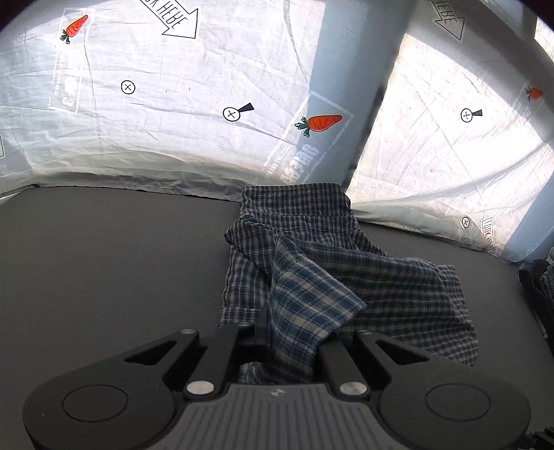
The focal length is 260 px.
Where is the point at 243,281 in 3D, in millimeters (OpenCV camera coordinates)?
(-35, 34, 290)

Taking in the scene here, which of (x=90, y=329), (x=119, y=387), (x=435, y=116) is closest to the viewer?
(x=119, y=387)

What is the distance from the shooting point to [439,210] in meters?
0.498

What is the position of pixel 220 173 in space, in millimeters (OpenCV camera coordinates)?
(-100, -144, 450)

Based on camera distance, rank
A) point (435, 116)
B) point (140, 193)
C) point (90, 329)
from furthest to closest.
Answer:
1. point (140, 193)
2. point (435, 116)
3. point (90, 329)

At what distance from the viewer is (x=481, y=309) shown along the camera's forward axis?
378mm

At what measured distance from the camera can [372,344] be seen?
81 mm

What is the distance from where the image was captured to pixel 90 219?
1.150 feet

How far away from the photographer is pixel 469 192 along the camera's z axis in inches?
17.55

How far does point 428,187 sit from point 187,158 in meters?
0.469

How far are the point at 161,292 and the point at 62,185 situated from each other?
0.385 m

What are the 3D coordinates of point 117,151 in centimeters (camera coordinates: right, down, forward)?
(-30.4, -19.4, 40.5)

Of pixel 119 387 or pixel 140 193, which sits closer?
pixel 119 387

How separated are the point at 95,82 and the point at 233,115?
0.269 meters

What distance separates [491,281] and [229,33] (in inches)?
28.31

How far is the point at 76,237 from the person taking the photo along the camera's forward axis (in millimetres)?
317

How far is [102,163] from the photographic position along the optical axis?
16.09 inches

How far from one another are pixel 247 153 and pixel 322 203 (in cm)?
15.8

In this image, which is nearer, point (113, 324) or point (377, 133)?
point (113, 324)

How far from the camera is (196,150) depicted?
0.424m

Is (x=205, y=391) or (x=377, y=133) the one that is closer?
(x=205, y=391)

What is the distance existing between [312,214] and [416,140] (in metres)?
0.232

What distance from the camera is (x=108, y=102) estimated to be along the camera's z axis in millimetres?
328
